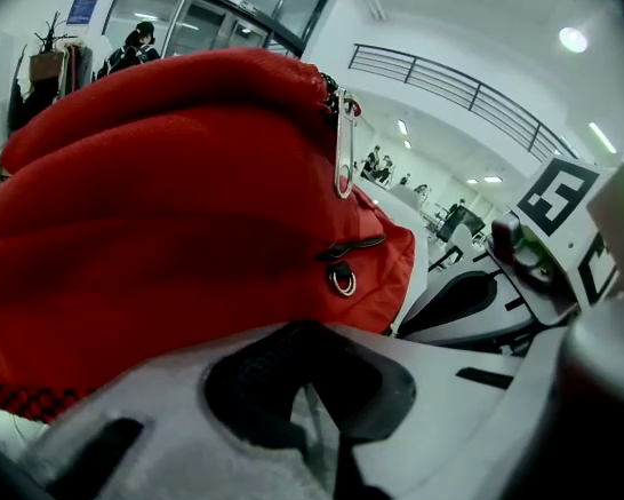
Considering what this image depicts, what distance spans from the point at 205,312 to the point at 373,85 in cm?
488.8

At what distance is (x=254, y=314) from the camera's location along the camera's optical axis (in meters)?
0.09

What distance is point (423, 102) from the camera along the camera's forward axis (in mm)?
2518

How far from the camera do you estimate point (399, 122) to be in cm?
402.0

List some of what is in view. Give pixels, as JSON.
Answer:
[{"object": "small metal ring", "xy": [344, 280]}, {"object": "red fabric backpack", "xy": [166, 209]}]

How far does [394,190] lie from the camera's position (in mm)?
1410

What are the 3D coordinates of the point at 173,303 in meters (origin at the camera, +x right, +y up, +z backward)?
(-0.070, -0.029, -0.072)

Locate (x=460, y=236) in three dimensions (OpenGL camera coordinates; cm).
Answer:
(130.3, 10.0, -126.7)

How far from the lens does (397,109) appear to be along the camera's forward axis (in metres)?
3.18

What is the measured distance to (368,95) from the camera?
10.255ft

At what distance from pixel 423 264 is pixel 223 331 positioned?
0.38 metres

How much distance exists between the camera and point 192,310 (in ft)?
0.25

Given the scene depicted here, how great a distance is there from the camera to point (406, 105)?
2.76m
